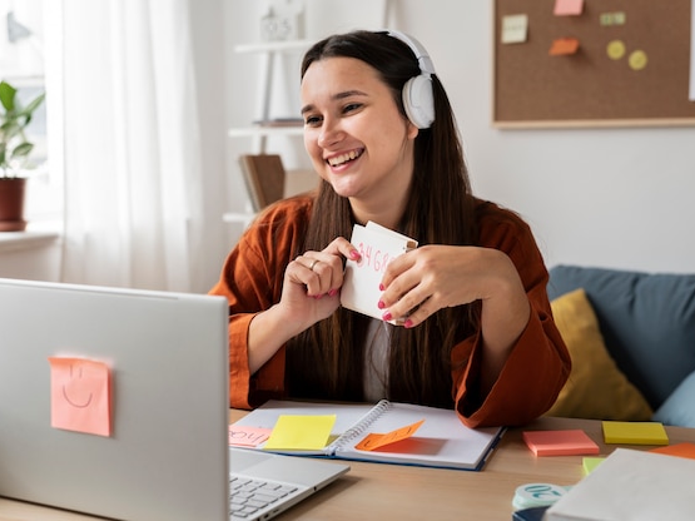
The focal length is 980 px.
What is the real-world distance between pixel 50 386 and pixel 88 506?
14 cm

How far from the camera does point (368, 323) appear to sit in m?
1.67

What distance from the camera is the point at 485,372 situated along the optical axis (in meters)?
1.50

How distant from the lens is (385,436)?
1.32 m

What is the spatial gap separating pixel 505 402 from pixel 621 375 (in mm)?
1355

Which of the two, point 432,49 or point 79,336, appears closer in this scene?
point 79,336

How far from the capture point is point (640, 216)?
2970 mm

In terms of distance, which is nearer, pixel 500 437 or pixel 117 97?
pixel 500 437

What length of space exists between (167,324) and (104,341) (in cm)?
8

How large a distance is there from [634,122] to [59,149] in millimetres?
1715

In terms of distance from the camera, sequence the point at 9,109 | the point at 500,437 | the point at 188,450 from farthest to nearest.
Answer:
the point at 9,109, the point at 500,437, the point at 188,450

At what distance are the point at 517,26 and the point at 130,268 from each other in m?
1.40

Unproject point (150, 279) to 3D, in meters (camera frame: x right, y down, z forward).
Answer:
(-0.60, 0.06, 3.01)

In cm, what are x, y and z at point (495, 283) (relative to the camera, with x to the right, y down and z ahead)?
(21, 3, 136)

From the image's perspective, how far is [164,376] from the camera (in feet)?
3.21

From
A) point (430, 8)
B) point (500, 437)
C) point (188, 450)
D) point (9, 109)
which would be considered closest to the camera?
point (188, 450)

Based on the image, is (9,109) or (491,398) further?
(9,109)

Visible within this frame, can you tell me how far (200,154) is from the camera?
330 cm

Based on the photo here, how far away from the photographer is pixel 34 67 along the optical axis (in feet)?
9.41

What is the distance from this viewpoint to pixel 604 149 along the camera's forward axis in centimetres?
300

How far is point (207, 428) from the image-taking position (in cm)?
96

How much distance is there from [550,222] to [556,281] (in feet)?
0.87

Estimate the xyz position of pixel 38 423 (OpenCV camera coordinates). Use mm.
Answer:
(-337, 178, 1073)
